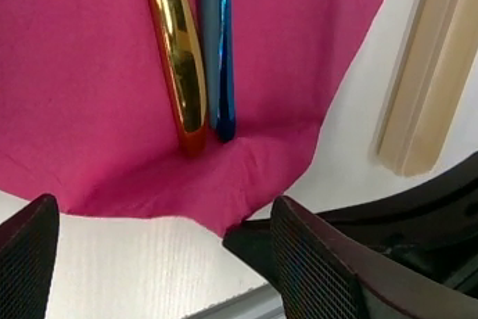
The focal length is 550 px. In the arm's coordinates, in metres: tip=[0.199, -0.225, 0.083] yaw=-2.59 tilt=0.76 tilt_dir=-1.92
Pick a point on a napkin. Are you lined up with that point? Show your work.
Napkin: at (9, 72)
Where the gripper would land if lowered straight down: (45, 128)
Error right in the picture ≈ -0.011 m
Error up in the picture ≈ 0.023 m
Picture right, in the arm's axes = (cos(yaw), sin(yaw)) = (cos(-2.59), sin(-2.59)) = (-0.852, -0.524)
Picture up, in the arm's axes = (-sin(yaw), cos(yaw)) = (0.524, -0.852)
Move = error right × picture right + error up × picture up = -0.011 × (-0.852, -0.524) + 0.023 × (0.524, -0.852) = (0.021, -0.014) m
Target = tip + move = (0.199, -0.225) + (0.021, -0.014) = (0.220, -0.239) m
Length of the move = √(0.021² + (-0.014)²) = 0.025 m
Lined up (within 0.02 m)? 0.025 ≥ 0.02, so no
